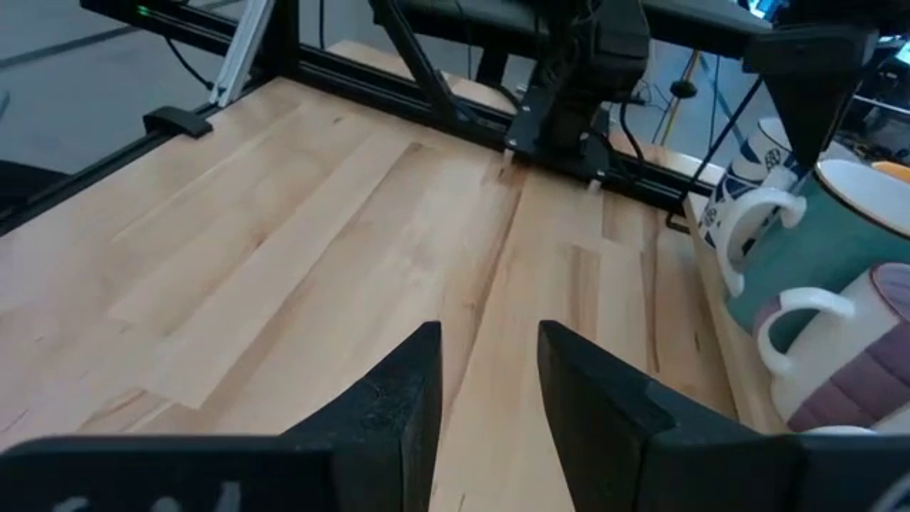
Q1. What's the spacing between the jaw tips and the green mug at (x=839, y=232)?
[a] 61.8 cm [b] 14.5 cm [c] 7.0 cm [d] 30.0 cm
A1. d

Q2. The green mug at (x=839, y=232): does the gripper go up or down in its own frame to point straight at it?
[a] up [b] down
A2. b

